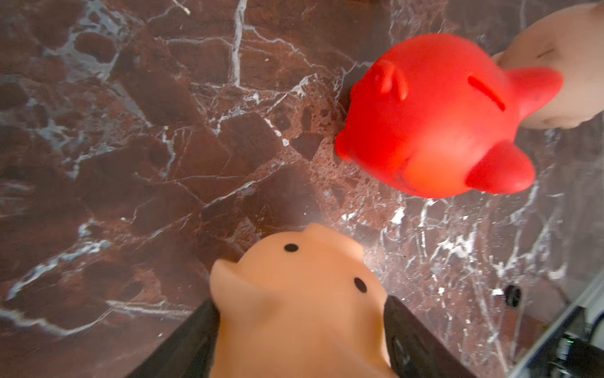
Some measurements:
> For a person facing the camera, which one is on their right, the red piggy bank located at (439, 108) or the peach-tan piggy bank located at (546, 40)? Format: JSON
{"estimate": "the red piggy bank"}
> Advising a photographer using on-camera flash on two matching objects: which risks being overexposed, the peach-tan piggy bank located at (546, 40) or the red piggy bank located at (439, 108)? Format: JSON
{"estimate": "the red piggy bank"}
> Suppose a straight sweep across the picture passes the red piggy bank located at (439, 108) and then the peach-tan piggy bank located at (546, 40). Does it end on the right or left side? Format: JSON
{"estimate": "right"}
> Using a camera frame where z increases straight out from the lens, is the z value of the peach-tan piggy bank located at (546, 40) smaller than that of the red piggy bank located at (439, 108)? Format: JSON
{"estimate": "no"}
